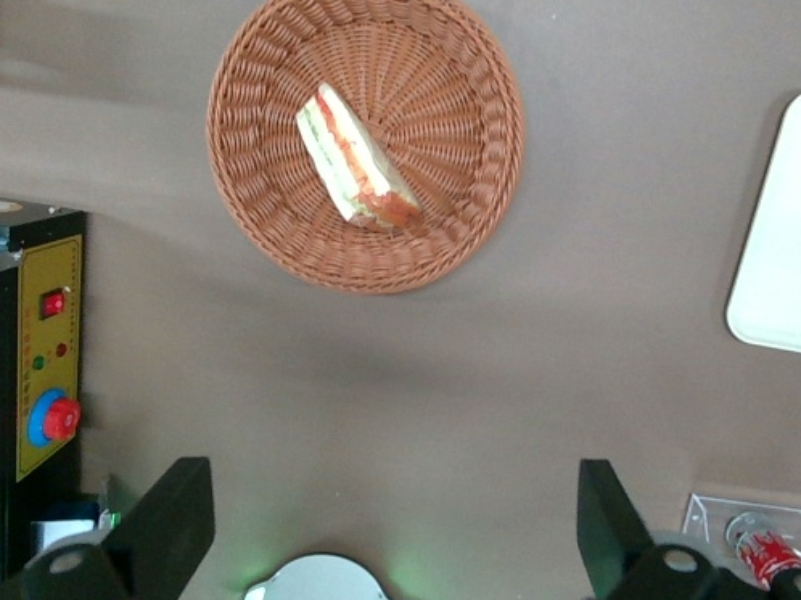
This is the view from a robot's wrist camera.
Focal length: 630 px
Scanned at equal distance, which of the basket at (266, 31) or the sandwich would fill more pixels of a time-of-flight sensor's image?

the basket

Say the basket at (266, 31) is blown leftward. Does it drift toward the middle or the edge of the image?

the edge

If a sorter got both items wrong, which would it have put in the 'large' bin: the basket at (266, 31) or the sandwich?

the sandwich

